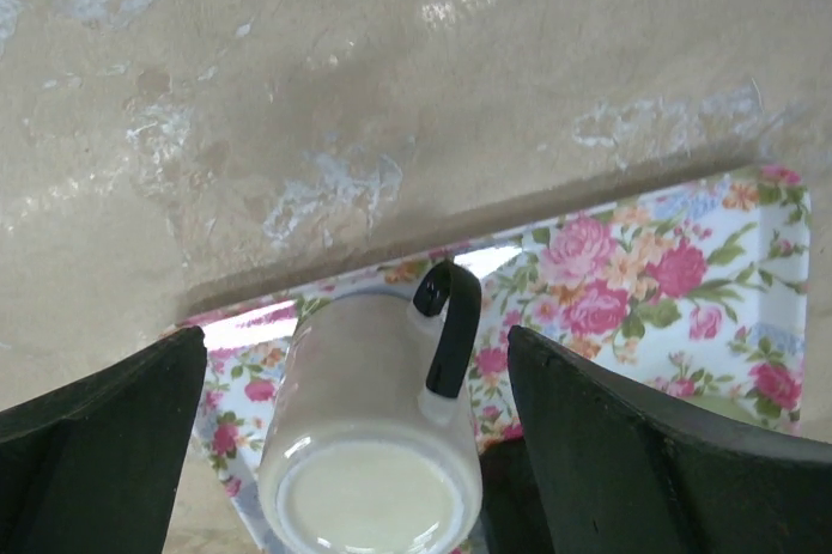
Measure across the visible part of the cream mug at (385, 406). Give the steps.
Actual size: about 7.5 cm
Endpoints: (275, 406), (471, 406)
Apparent size = 471 - 275 = 196 px
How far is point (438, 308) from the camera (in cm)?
22.7
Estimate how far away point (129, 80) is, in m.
0.212
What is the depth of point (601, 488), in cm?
9.1
